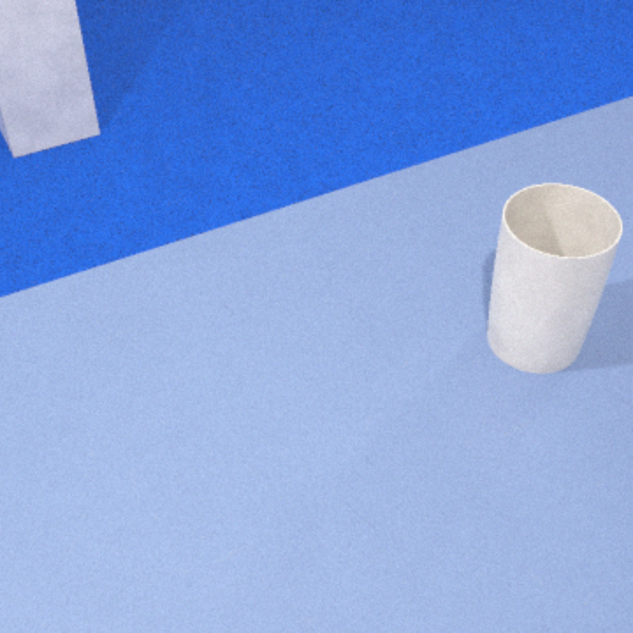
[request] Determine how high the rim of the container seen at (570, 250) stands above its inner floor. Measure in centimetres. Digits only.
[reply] 9.5
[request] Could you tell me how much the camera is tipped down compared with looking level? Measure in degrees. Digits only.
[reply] 45
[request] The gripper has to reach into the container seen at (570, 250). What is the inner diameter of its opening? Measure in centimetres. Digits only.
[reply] 6.4
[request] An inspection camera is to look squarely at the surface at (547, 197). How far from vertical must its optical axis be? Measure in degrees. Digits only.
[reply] 90
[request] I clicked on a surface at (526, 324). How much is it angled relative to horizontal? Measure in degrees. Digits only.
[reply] 87
